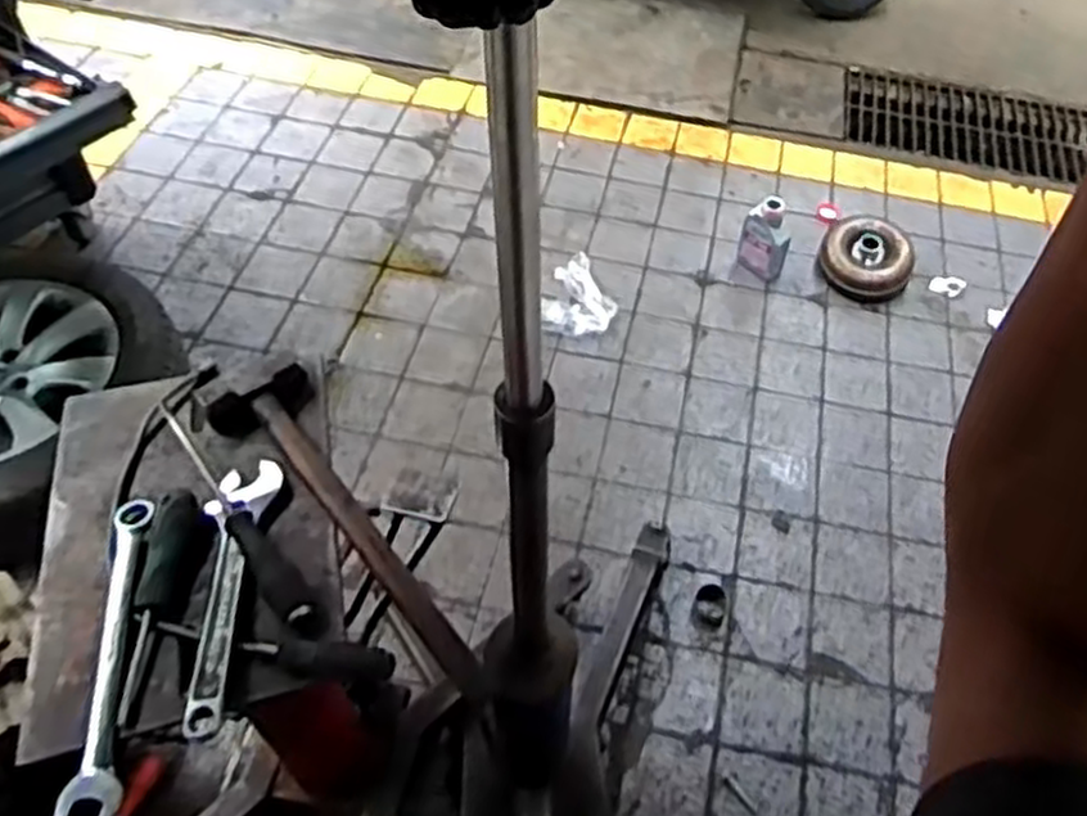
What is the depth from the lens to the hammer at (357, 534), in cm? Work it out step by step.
Edge pixels: (217, 396), (488, 688)
True size across the view: about 36.4 cm
Size in the image = sqrt((488 - 217)^2 + (688 - 396)^2) = 398 px
Focal length: about 930 px
Distance from the camera = focal length * true size / size in the image = 930 * 36.4 / 398 = 85.1 cm
